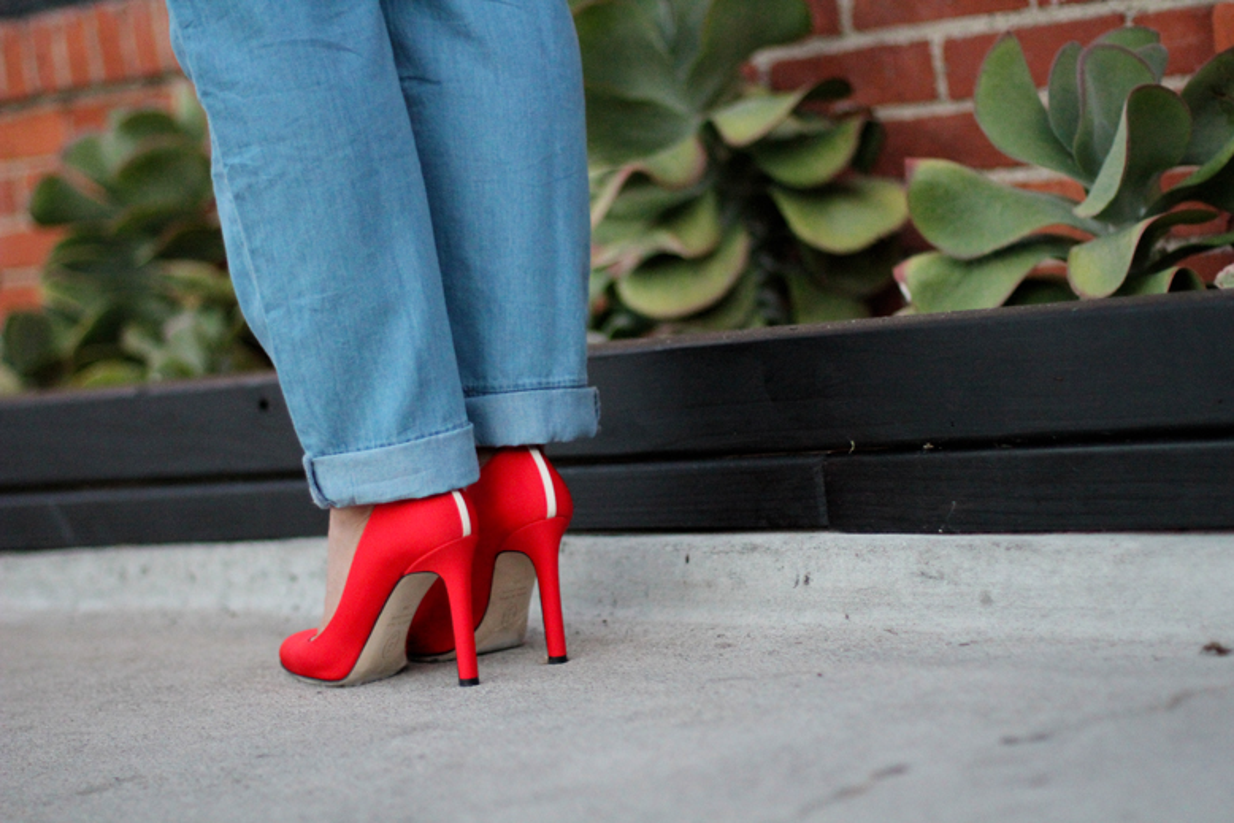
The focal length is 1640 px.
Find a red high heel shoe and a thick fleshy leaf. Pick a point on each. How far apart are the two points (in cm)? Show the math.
Red high heel shoe: pixel (506, 560), depth ≈ 142.2 cm
Thick fleshy leaf: pixel (981, 210), depth ≈ 154.2 cm
Difference in the image plane ≈ 54.1 cm
Depth difference = 154.2 − 142.2 = 12.0 cm
Straight-line distance = √(difference in the image plane² + depth difference²) = √(54.1² + 12.0²) = 55.4 cm
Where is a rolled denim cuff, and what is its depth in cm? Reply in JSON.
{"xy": [394, 470], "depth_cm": 130.0}
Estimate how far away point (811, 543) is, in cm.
148.7
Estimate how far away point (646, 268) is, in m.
1.754
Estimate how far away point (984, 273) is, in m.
1.545
